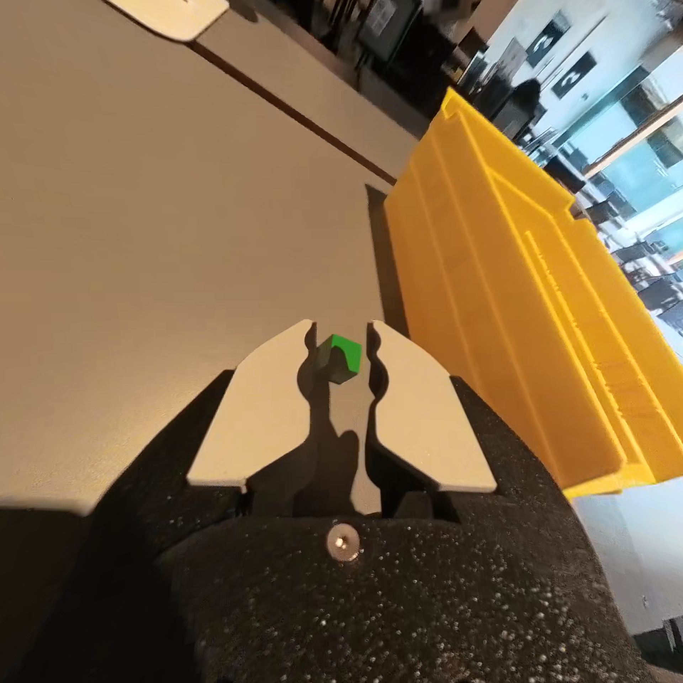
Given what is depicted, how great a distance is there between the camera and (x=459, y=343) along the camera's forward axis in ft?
0.595

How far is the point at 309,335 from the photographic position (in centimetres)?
11.5

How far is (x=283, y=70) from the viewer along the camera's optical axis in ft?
1.039

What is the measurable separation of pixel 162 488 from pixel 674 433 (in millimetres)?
342

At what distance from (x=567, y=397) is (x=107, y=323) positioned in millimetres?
203

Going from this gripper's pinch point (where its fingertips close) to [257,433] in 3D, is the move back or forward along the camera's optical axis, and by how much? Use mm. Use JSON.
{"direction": "back", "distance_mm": 72}

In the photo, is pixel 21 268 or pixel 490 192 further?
pixel 490 192

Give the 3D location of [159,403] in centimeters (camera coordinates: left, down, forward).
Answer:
(8.0, 2.7, 12.6)

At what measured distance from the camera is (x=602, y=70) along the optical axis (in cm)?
489.0

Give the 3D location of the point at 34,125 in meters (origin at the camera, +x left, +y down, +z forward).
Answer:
(0.159, -0.112, 0.148)

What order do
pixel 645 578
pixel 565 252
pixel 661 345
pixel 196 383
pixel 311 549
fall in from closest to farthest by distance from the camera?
pixel 311 549 → pixel 196 383 → pixel 661 345 → pixel 565 252 → pixel 645 578

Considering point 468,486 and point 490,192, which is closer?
point 468,486

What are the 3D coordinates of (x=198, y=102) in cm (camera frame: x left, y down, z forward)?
(11.1, -18.4, 22.1)

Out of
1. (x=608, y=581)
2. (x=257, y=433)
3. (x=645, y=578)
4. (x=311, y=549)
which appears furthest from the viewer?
(x=645, y=578)

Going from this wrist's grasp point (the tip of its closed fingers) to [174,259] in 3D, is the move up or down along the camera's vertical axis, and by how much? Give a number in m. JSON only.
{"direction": "up", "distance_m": 0.035}

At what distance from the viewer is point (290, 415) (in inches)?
3.01

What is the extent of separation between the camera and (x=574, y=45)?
483.7 cm

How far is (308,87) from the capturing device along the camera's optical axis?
1.089ft

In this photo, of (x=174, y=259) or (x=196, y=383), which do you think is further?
(x=174, y=259)

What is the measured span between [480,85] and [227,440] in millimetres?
4164

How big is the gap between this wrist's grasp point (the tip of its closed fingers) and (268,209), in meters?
0.123

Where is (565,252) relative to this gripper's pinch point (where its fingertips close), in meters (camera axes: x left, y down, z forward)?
(-0.247, -0.088, 0.172)

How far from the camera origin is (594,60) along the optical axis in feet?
15.928

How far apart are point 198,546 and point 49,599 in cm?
9.1

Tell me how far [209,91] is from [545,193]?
34.2cm

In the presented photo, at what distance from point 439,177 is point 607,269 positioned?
208 millimetres

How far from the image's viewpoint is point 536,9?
460.6 cm
